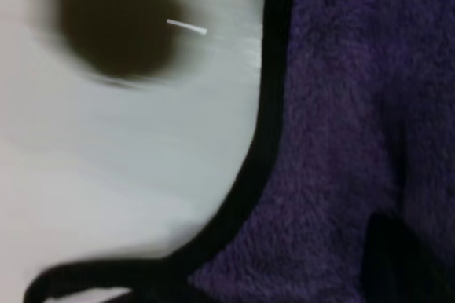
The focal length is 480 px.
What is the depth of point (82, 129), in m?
0.136
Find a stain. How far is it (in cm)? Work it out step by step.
Pixel: (115, 4)
Edge pixels: (56, 7), (181, 9)
Size in the image = sqrt((181 - 56)**2 + (9 - 7)**2) = 125 px
Real size ~ 3.4 cm
Depth = focal length * real size / size in the image = 480 * 3.4 / 125 = 13.1 cm
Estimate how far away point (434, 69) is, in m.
0.115
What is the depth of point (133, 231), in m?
0.141
